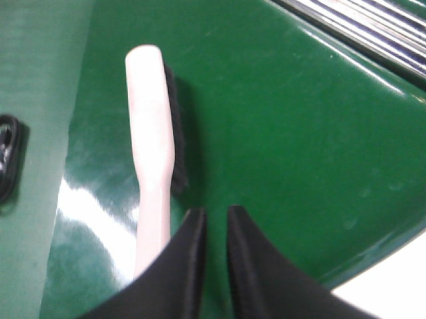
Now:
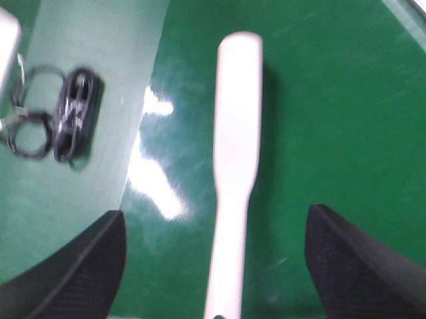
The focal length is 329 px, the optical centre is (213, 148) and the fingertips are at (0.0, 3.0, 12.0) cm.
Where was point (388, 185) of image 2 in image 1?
[310, 150]
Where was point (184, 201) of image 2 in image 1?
[119, 218]
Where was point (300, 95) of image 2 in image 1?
[213, 95]
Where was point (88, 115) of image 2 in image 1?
[13, 158]
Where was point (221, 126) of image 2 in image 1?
[134, 123]
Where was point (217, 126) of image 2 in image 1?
[131, 124]
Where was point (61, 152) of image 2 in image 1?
out of view
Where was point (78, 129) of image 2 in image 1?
[2, 171]
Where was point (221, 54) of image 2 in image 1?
[127, 65]
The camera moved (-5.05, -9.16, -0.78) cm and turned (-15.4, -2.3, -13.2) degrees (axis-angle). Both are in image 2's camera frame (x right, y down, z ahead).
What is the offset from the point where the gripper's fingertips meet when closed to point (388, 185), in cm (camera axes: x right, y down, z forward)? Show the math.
Match in image 1: (310, 150)
Lens distortion: small
Without the rotation = (310, 150) rotated by (15.4, 2.3, 13.2) degrees = (334, 85)
Shift in y = 85 - 185 = -100 px
Pixels from centre = 85 - 148 = -63 px
Depth = (focal length · move down - pixels from centre · move ahead) / shift = (329 · (-9.16) - (-63) · (-0.78)) / (-100) = (-3013.64 - 49.14) / (-100) = -3062.78 / (-100) = 30.6 cm
Right of the camera ≈ 16.0 cm
Down from the camera ≈ 3.4 cm
From the fingertips = (right, down, depth) - fingertips = (16.0, 3.4, 30.6) - (0.0, 3.0, 12.0) = (16.0, 0.4, 18.6) cm
Would the fingertips close on that exact spot? no
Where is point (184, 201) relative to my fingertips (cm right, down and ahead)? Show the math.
Match in image 1: (119, 218)
Lens distortion: small
Without the rotation = (119, 218) rotated by (15.4, 2.3, 13.2) degrees = (131, 108)
Shift in y = 108 - 201 = -93 px
Pixels from centre = 108 - 148 = -40 px
Depth = (focal length · move down - pixels from centre · move ahead) / shift = (329 · (-9.16) - (-40) · (-0.78)) / (-93) = (-3013.64 - 31.2) / (-93) = -3044.84 / (-93) = 32.7 cm
Right of the camera = (x - centre x) · depth / focal length = (184 - 213) · 32.7 / 329 = -2.9 cm
Down from the camera = (y - centre y) · depth / focal length = (201 - 148) · 32.7 / 329 = 5.3 cm
From the fingertips = (right, down, depth) - fingertips = (-2.9, 5.3, 32.7) - (0.0, 3.0, 12.0) = (-2.9, 2.3, 20.7) cm
Would the fingertips close on that exact spot? no
